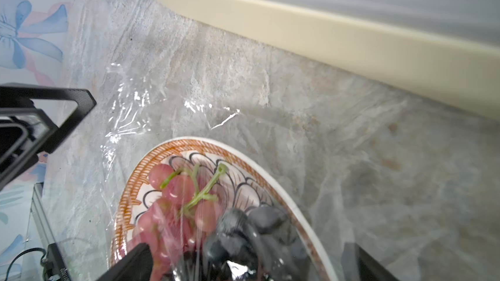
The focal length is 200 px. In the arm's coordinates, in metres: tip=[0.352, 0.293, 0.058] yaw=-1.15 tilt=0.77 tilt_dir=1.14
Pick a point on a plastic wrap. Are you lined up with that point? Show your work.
Plastic wrap: at (127, 108)
Going straight down, the gripper lands at: (289, 226)
Offset right in the picture: about -0.215 m
Offset up in the picture: about 0.103 m
Picture right, in the arm's axes = (cos(yaw), sin(yaw)) = (cos(-1.15), sin(-1.15)) = (0.408, -0.913)
Picture up, in the arm's axes = (-sin(yaw), cos(yaw)) = (0.913, 0.408)
Move = offset right * picture right + offset up * picture up = -0.215 * (0.408, -0.913) + 0.103 * (0.913, 0.408) = (0.006, 0.238) m
New position = tip + move = (0.352, 0.293) + (0.006, 0.238) = (0.358, 0.531) m
Distance to move = sqrt(0.006^2 + 0.238^2) = 0.238 m
Lined up (within 0.02 m)? 0.238 >= 0.02, so no
